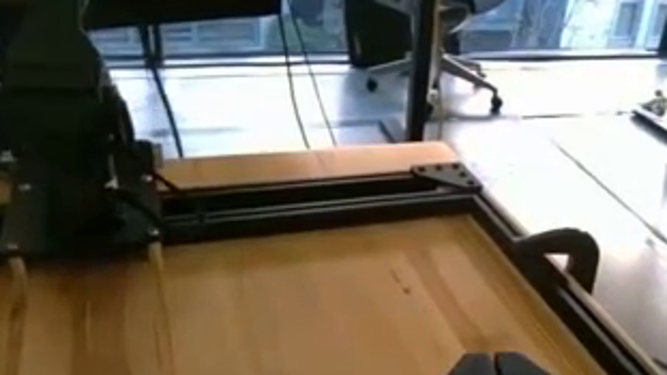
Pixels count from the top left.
**Which of point 307,363 or point 290,142 is the shorter distance from the camera? Answer in a sentence.**
That's point 307,363.

**Find the distance between point 234,103 and the camera. Tell me briefly.**
Looks like 3.39 m.

**Tell me the distance between point 442,82 and point 369,127. Tell me briefly.**
~0.78 m

